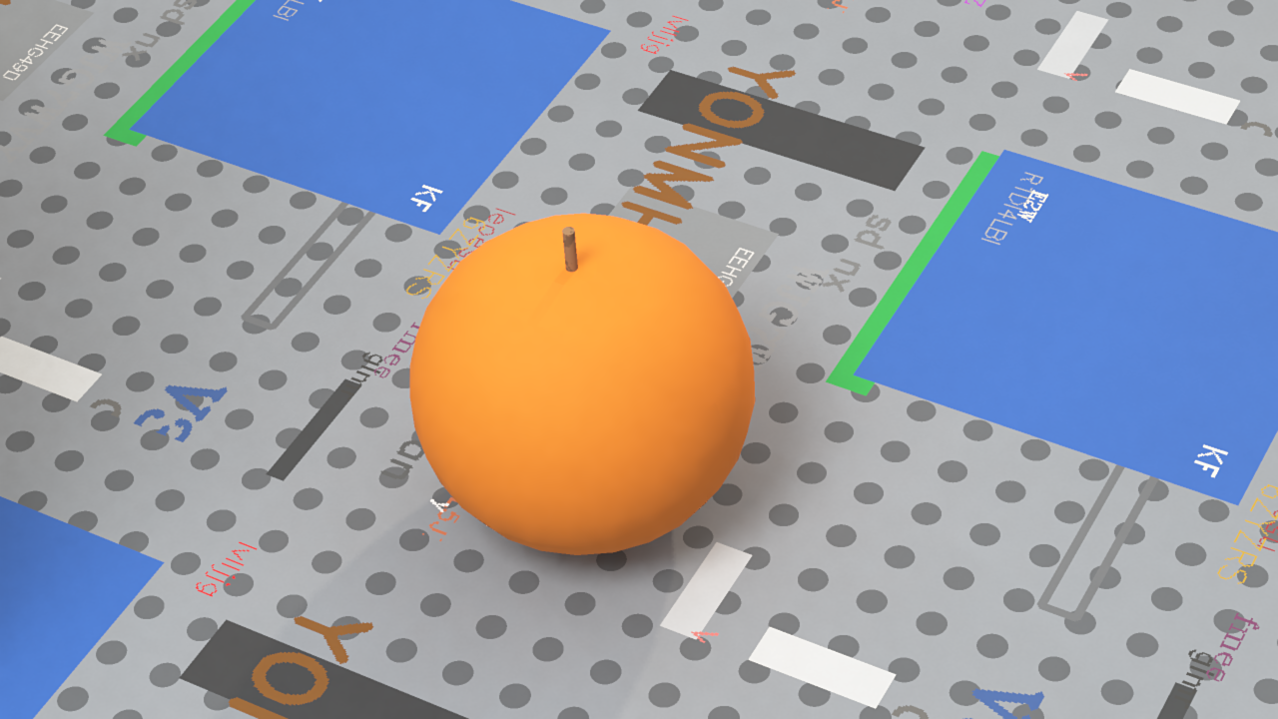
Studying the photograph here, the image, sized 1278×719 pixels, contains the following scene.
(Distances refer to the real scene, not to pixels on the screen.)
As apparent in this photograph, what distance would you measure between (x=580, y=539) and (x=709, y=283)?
5.9 centimetres

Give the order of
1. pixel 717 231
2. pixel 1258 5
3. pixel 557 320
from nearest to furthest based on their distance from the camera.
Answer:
pixel 557 320, pixel 717 231, pixel 1258 5

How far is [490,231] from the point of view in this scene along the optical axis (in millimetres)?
704

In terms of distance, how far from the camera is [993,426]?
2.135ft

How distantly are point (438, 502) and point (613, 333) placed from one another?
0.253ft

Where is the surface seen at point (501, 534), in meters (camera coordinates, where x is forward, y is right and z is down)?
(0.614, -0.029, 0.036)

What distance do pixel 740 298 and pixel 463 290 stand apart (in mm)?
101

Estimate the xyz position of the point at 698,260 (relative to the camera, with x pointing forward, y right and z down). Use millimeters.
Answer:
(613, 12, -21)

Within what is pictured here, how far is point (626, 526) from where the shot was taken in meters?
0.601

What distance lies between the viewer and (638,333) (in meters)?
0.588

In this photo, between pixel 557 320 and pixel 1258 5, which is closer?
pixel 557 320

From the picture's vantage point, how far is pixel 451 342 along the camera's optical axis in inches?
23.51

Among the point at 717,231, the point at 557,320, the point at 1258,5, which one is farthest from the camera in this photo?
the point at 1258,5

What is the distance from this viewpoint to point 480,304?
1.957 feet

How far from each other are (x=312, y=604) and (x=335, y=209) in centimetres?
12.5

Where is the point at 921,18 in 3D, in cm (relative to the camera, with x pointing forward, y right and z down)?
(75.3, 7.2, -8.7)

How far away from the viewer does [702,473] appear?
601 millimetres

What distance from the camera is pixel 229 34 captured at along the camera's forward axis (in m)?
0.763

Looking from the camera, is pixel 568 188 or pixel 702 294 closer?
pixel 702 294

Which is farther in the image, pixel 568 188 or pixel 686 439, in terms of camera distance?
pixel 568 188

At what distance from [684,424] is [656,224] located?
4.76 inches

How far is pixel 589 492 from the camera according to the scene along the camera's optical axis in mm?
591

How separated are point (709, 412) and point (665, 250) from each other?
36mm
